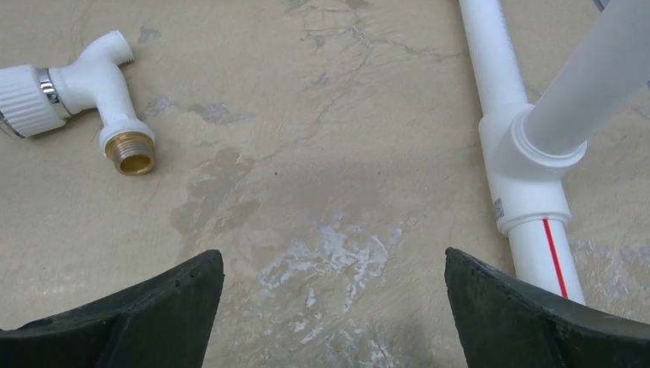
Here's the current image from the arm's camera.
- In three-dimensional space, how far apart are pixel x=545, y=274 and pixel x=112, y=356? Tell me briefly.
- 16.3 centimetres
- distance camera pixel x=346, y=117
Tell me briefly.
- Looks like 23.3 centimetres.
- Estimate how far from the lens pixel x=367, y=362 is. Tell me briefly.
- Approximately 16.7 centimetres.
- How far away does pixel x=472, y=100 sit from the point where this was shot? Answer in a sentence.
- Its depth is about 23.6 centimetres.
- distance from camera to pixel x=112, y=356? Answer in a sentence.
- The camera is 7.5 centimetres from pixel x=112, y=356.
